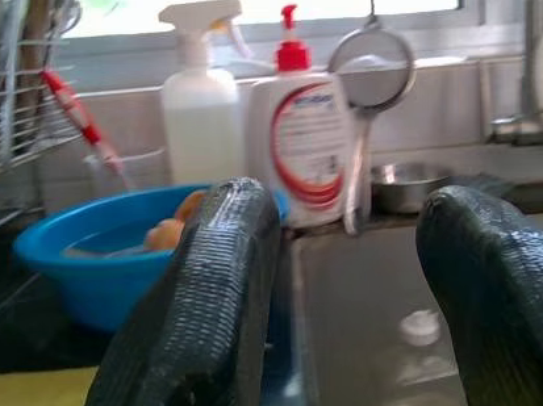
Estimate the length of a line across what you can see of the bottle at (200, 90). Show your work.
Real span ≈ 6.5 cm
Edge pixels: (160, 92), (237, 90)
Span in pixels = √((237 − 160)² + (92 − 90)²) = 77 px
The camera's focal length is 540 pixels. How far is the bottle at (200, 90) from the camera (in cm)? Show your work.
Depth = focal length × real span / span in pixels = 540 × 6.5 / 77 = 45.6 cm
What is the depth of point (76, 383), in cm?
25.3
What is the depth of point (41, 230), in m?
0.340
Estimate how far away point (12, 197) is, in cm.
50.5
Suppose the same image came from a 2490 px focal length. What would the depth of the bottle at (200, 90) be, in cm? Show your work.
Depth = focal length × real span / span in pixels = 2490 × 6.5 / 77 = 210.2 cm
